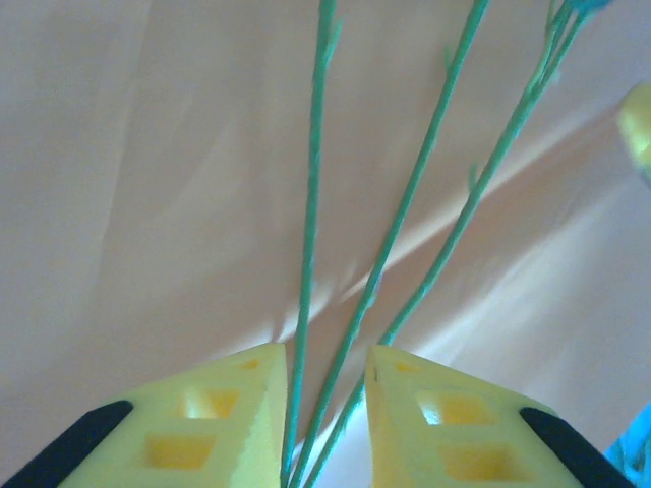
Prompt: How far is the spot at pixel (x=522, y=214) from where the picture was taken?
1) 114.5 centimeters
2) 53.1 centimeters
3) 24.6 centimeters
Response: 3

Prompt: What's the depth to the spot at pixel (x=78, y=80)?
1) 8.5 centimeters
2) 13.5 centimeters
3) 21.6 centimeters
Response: 2

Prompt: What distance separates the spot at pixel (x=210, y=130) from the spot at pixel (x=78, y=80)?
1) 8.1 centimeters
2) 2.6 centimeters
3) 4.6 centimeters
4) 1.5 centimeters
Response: 3

